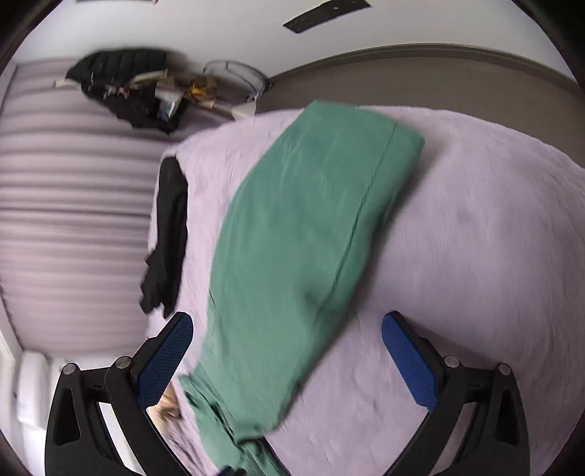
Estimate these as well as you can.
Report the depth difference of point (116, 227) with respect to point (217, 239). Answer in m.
1.063 meters
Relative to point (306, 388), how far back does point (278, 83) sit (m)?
1.191 meters
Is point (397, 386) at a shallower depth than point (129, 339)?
yes
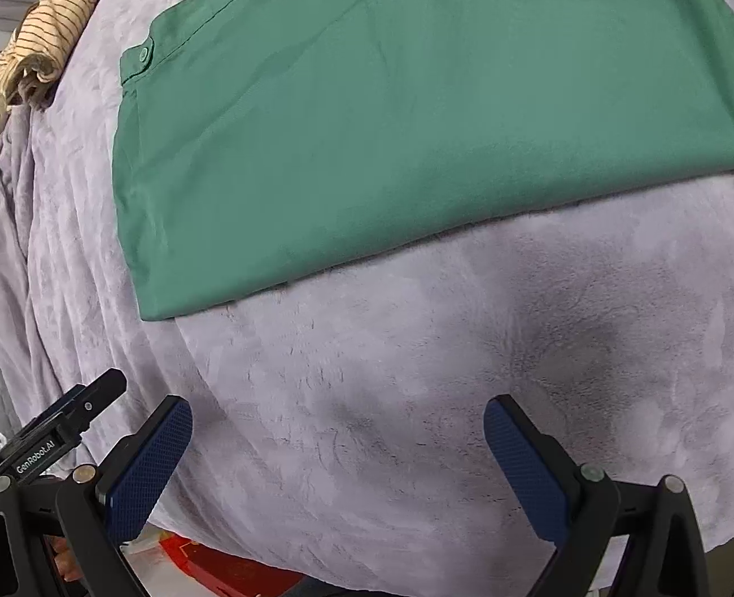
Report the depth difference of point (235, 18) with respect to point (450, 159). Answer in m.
0.048 meters
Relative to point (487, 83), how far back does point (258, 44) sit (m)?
0.054 meters
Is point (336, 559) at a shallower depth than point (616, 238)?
no
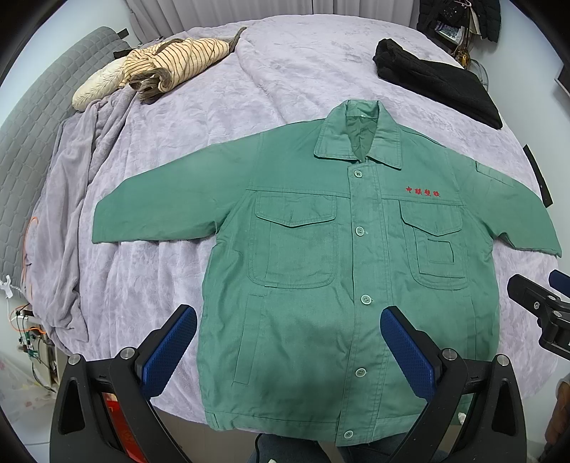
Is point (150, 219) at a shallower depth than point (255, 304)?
no
